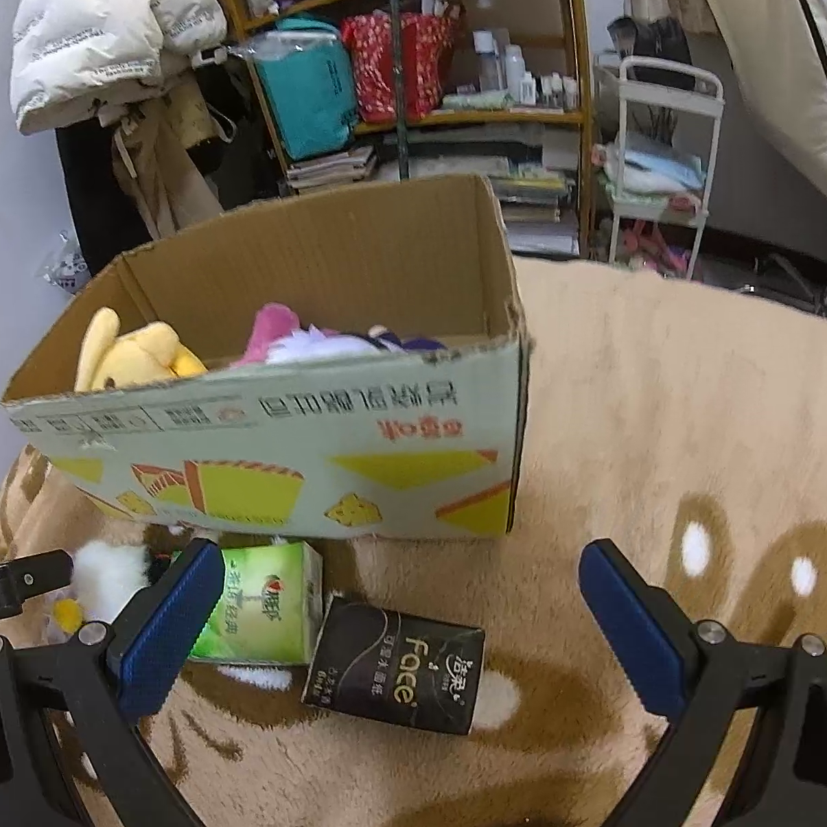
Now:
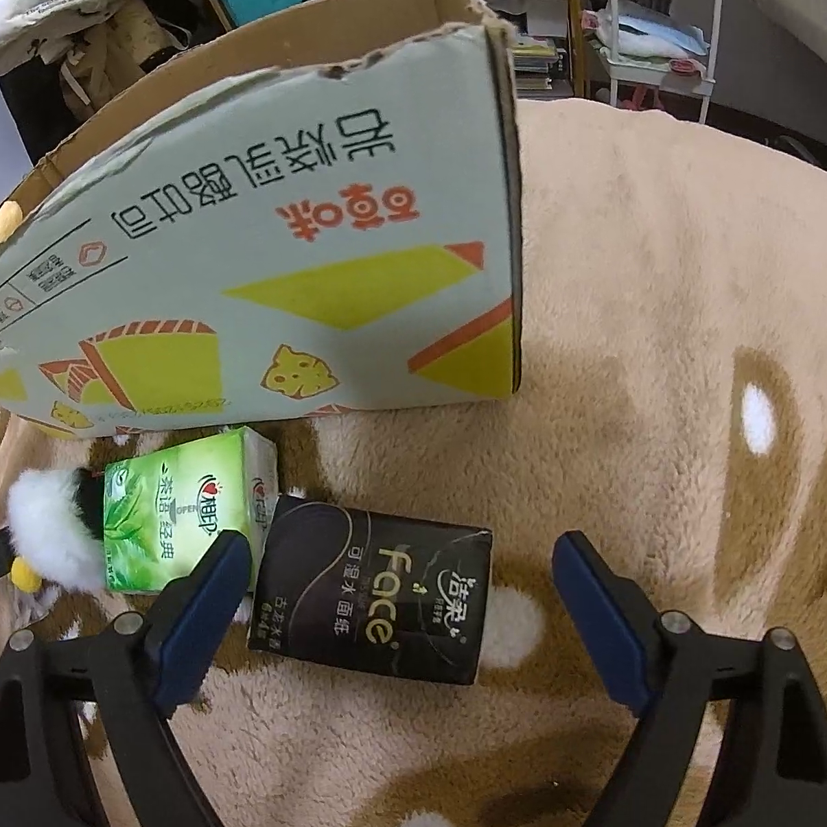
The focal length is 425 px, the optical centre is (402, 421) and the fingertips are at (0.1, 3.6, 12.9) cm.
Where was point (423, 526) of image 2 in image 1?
[436, 624]
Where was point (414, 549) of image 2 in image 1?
[430, 639]
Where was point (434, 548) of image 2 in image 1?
[444, 639]
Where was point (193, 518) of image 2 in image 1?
[258, 606]
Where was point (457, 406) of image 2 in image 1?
[463, 541]
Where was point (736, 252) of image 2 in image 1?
[694, 411]
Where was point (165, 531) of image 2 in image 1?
[231, 613]
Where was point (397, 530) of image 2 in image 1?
[419, 626]
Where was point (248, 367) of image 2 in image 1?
[318, 503]
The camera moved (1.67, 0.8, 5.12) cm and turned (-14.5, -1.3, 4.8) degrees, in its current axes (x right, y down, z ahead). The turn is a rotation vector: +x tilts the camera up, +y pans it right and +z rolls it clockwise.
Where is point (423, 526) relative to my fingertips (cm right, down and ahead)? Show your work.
Same point in image 1: (436, 624)
Lens distortion: too large to triangulate
Estimated depth ≈ 11.6 cm
Right of the camera = (x - centre x) * depth / focal length = (423 - 402) * 11.6 / 425 = 0.6 cm
Down from the camera = (y - centre y) * depth / focal length = (526 - 421) * 11.6 / 425 = 2.9 cm
From the fingertips = (right, down, depth) - fingertips = (0.6, 2.9, 11.6) - (0.1, 3.6, 12.9) = (0.5, -0.7, -1.3) cm
Between the fingers? maybe
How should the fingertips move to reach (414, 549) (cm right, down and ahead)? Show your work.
Same point in image 1: (430, 639)
Lens distortion: too large to triangulate
Estimated depth ≈ 11.2 cm
Right of the camera = (x - centre x) * depth / focal length = (414 - 402) * 11.2 / 425 = 0.3 cm
Down from the camera = (y - centre y) * depth / focal length = (549 - 421) * 11.2 / 425 = 3.4 cm
From the fingertips = (right, down, depth) - fingertips = (0.3, 3.4, 11.2) - (0.1, 3.6, 12.9) = (0.2, -0.2, -1.7) cm
Between the fingers? yes
